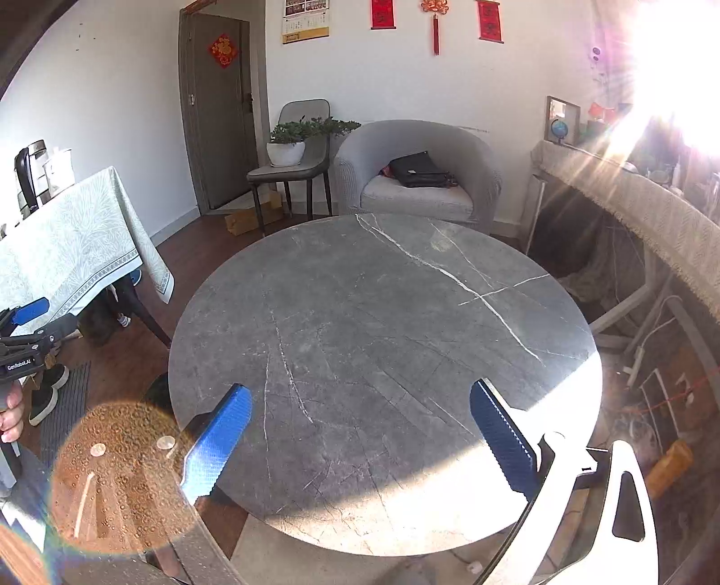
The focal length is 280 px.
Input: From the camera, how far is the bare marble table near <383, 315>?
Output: approx. 27.3 cm
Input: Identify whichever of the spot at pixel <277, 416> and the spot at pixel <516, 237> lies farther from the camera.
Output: the spot at pixel <516, 237>
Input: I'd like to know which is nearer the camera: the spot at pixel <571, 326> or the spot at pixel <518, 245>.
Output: the spot at pixel <571, 326>
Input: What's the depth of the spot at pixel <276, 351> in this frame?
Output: approx. 23.8 cm
